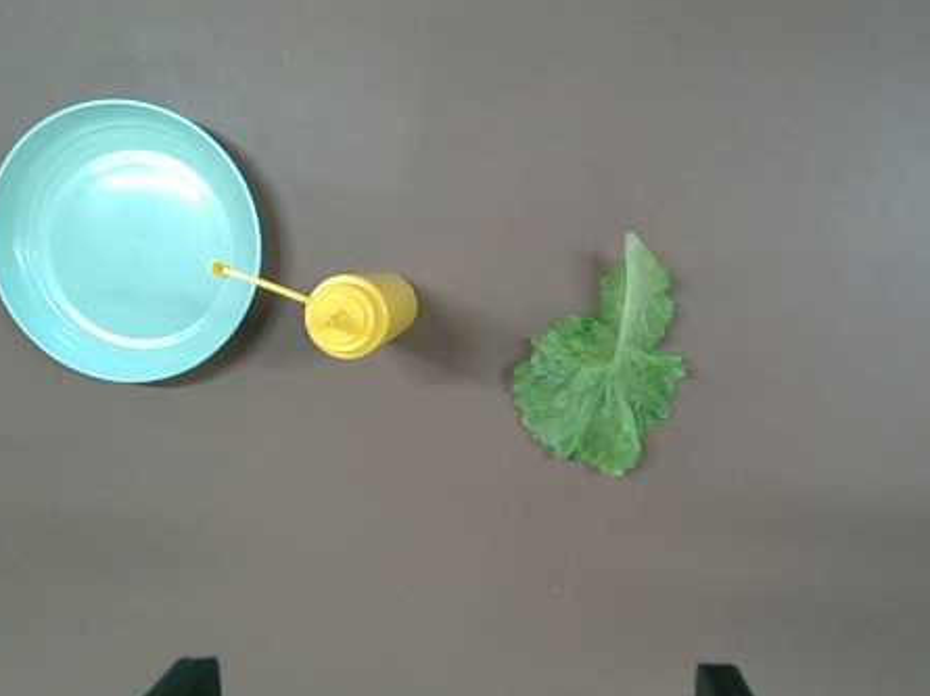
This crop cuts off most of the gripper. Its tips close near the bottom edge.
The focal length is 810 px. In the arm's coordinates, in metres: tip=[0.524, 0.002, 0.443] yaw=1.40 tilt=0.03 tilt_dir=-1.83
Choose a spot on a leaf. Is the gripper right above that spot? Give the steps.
Leaf: at (594, 385)
Where the gripper would land: (517, 400)
Error right in the picture ≈ 0.057 m
Error up in the picture ≈ 0.011 m
Picture right, in the arm's axes = (cos(yaw), sin(yaw)) = (cos(1.40), sin(1.40)) = (0.170, 0.985)
Picture up, in the arm's axes = (-sin(yaw), cos(yaw)) = (-0.985, 0.170)
Move = error right × picture right + error up × picture up = 0.057 × (0.170, 0.985) + 0.011 × (-0.985, 0.170) = (-0.001, 0.058) m
Goal = tip + move = (0.524, 0.002) + (-0.001, 0.058) = (0.523, 0.060) m
Length of the move = √((-0.001)² + 0.058²) = 0.058 m
Lined up (within 0.02 m)? 0.058 ≥ 0.02, so no
